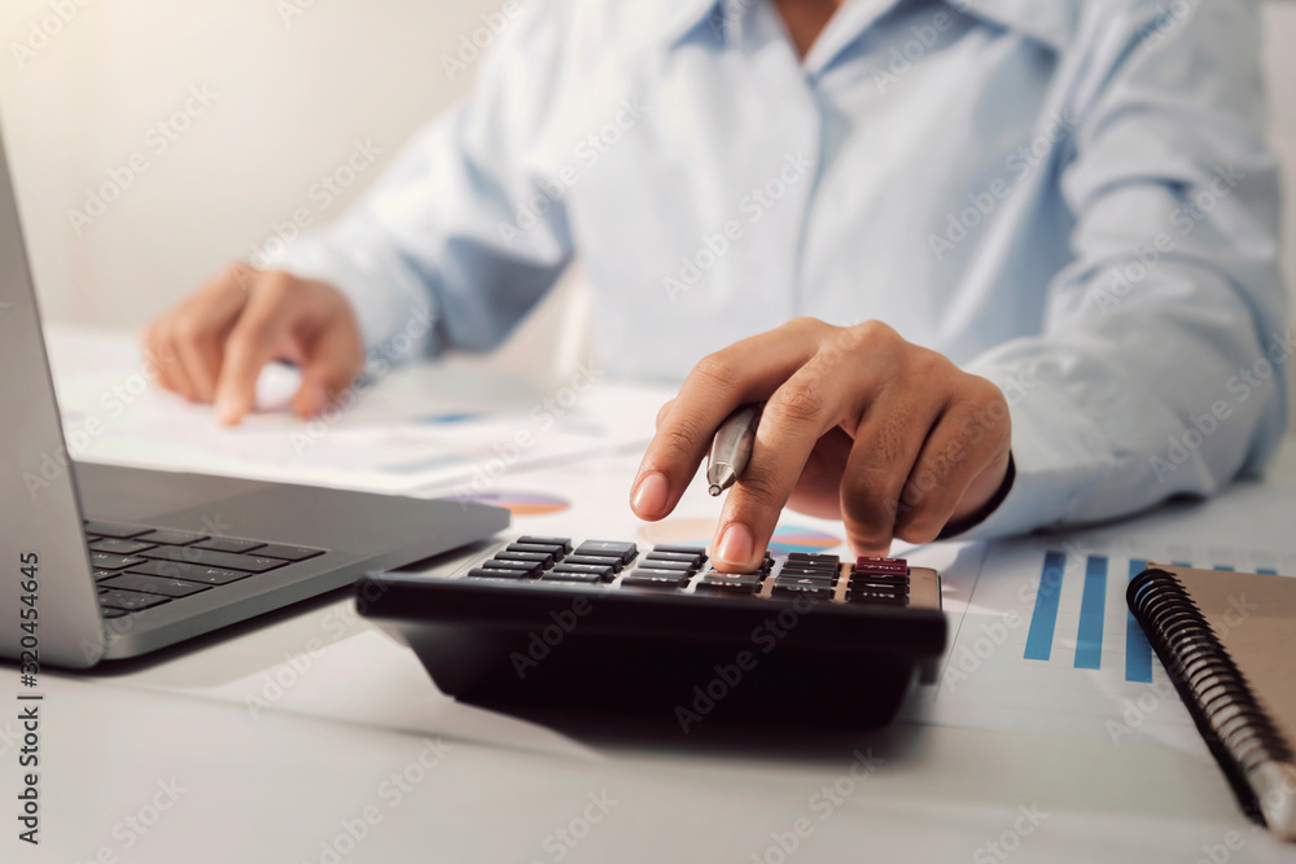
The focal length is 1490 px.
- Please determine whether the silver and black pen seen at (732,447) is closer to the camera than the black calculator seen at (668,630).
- nope
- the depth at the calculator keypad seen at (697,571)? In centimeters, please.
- 40.2 cm
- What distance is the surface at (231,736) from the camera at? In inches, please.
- 14.1 in
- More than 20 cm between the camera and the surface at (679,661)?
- yep
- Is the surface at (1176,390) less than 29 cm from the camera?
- nope
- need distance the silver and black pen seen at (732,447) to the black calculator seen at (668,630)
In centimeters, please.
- 10.8 cm
